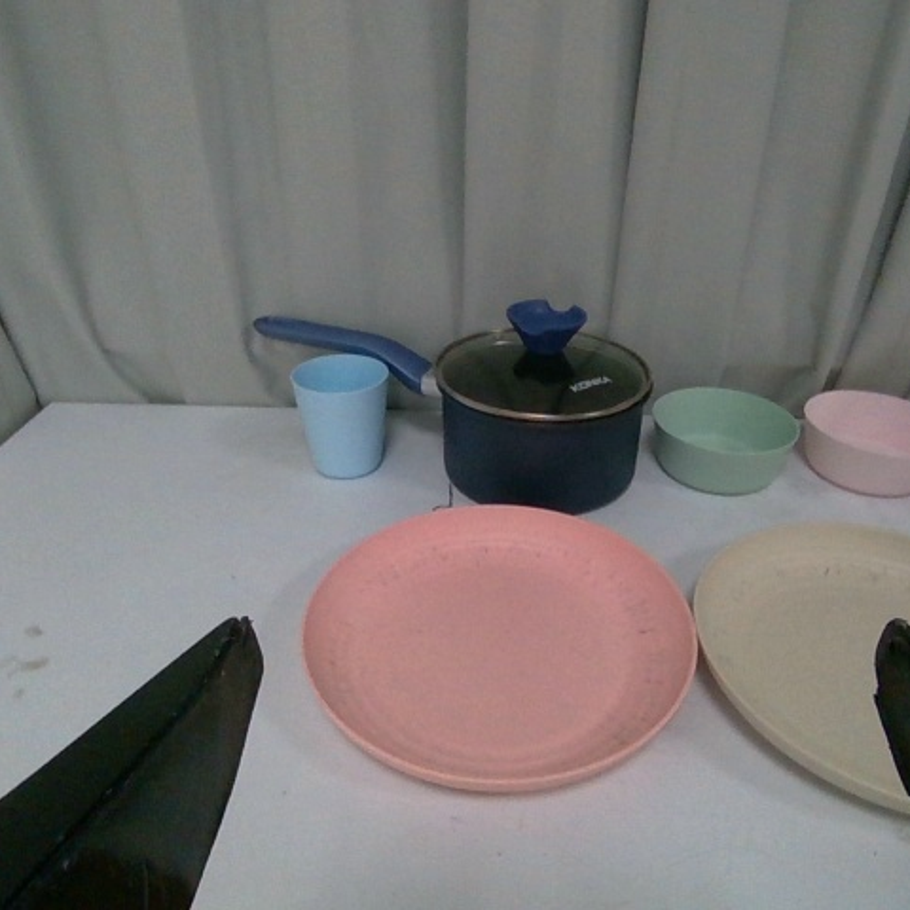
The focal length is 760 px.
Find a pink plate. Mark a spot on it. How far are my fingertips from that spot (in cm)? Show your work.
Where the fingertips would meet: at (549, 625), depth ≈ 10.2 cm
Pink plate: at (499, 643), depth ≈ 45.9 cm
Forward = object depth − fingertip depth = 45.9 − 10.2 = 35.7 cm
Right of the fingertips ≈ 0.1 cm
Down from the fingertips ≈ 8.6 cm
Straight-line distance = √(forward² + right² + down²) = √(35.7² + 0.1² + 8.6²) = 36.7 cm
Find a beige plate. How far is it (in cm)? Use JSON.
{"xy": [863, 634], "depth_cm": 46.3}
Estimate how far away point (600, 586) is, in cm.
49.8
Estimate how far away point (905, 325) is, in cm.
65.2
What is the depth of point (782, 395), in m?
0.71
